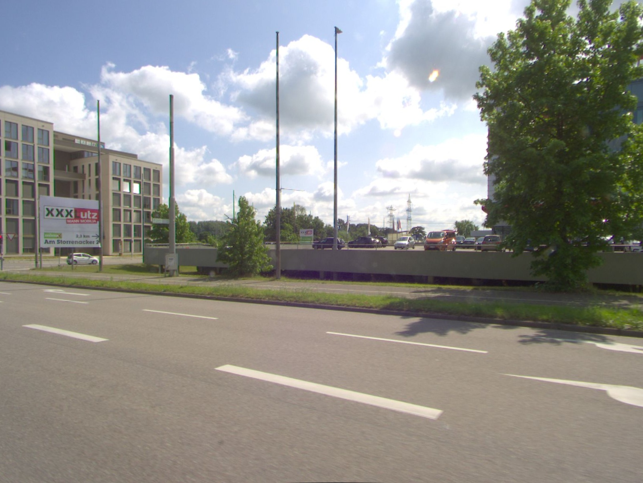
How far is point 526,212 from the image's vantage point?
1401 cm

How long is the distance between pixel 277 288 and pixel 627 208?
12.4 metres

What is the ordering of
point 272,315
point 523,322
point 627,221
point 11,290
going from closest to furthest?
point 523,322 < point 272,315 < point 627,221 < point 11,290

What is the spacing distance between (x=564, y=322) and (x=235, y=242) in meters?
16.1

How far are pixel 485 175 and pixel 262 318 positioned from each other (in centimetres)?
955

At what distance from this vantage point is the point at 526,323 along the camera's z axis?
812 centimetres

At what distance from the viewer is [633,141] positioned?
10684 mm

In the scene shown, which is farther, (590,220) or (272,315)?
(590,220)

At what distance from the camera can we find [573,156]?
477 inches

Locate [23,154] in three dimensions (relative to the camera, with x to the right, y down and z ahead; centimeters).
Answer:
(-5810, -1628, 7923)

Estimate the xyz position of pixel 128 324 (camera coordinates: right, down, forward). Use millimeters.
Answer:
(-4148, 1712, 8594)

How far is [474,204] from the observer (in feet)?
45.5

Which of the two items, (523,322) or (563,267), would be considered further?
(563,267)

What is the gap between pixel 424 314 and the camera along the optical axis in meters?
9.41

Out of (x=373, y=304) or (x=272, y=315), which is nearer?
(x=272, y=315)

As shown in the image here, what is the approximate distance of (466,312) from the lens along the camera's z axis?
355 inches

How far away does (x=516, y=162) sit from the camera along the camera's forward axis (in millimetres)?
11366

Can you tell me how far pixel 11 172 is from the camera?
256 feet

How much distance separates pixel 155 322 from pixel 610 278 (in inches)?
689

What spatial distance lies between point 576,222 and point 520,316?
5.26 meters

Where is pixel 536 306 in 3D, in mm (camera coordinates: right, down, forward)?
(5094, 1489, 9150)

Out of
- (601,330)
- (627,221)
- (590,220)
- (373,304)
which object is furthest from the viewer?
(627,221)

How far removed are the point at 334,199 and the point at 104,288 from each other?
1286 centimetres
